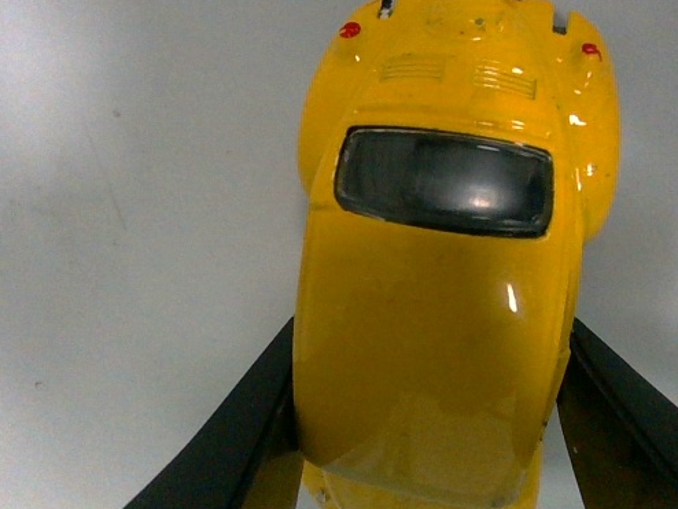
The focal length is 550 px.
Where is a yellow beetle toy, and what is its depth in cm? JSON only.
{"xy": [441, 277], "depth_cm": 6.9}
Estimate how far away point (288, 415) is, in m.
0.074
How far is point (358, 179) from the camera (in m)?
0.071
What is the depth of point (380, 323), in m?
0.071
